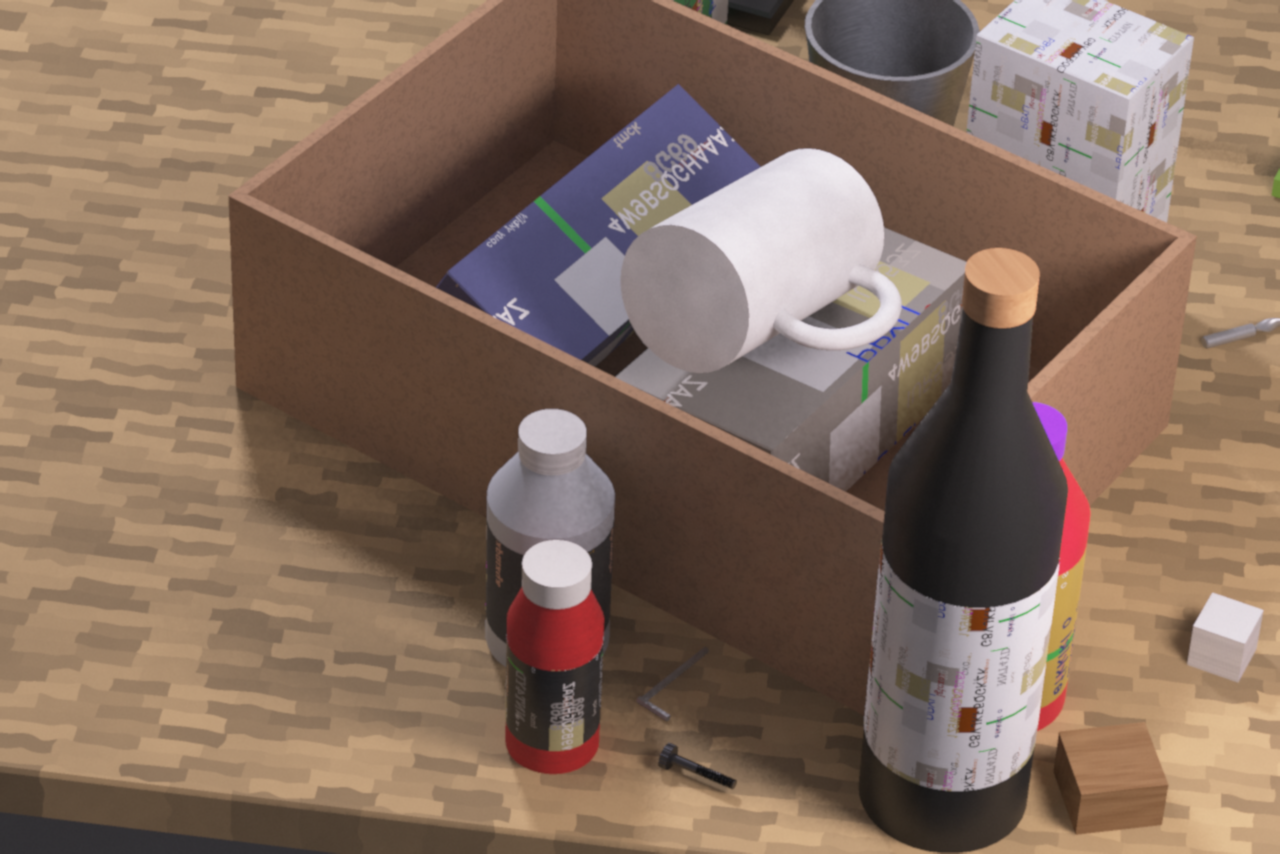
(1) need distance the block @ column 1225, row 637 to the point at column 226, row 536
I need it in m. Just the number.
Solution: 0.47
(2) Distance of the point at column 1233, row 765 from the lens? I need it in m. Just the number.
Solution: 1.94
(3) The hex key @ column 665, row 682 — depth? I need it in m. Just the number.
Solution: 1.96
